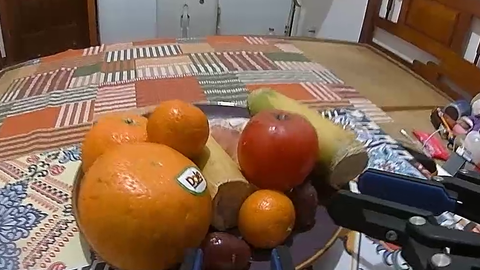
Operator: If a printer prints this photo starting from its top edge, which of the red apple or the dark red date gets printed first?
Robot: The red apple.
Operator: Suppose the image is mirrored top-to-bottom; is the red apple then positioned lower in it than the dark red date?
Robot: Yes.
